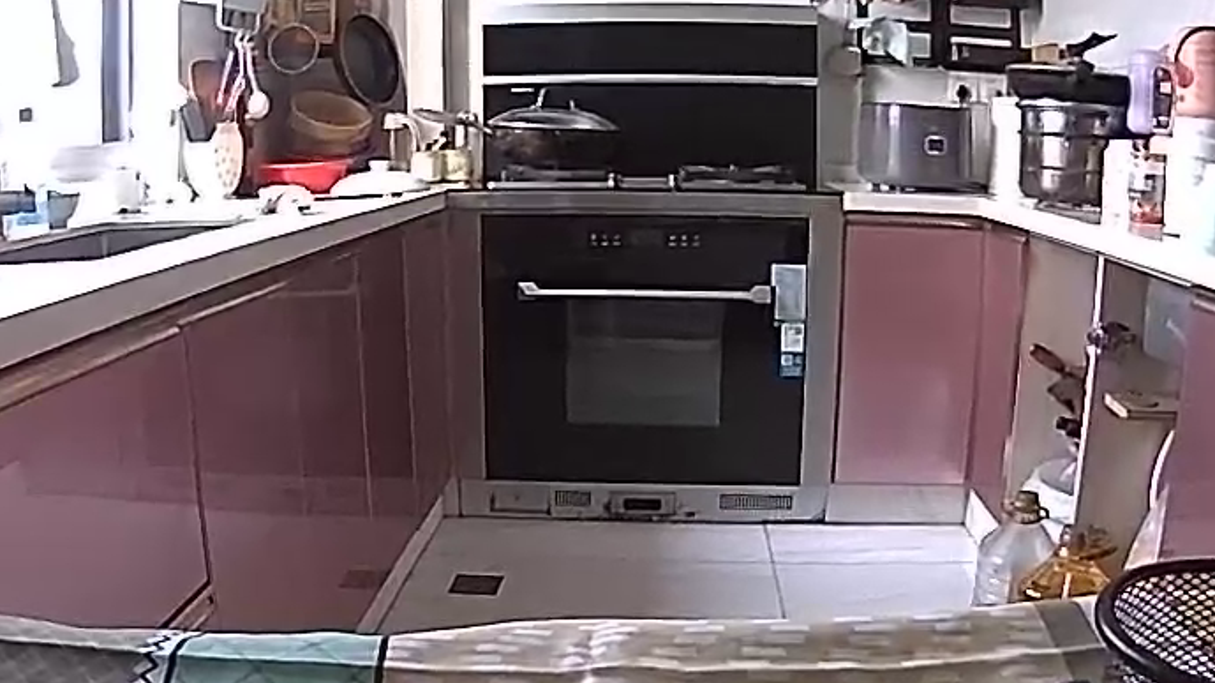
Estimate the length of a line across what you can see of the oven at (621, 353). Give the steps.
Physical size ≈ 81.5 cm
Endpoints: (481, 351), (835, 358)
Apparent size = √((835 − 481)² + (358 − 351)²) = 354 px
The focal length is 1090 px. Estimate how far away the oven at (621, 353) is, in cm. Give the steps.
Depth = focal length × physical size / apparent size = 1090 × 81.5 / 354 = 250.9 cm
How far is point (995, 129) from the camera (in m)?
2.52
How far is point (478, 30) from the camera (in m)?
2.79
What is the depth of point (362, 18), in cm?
280.0
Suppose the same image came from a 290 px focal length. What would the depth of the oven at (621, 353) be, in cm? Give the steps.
Depth = focal length × physical size / apparent size = 290 × 81.5 / 354 = 66.8 cm
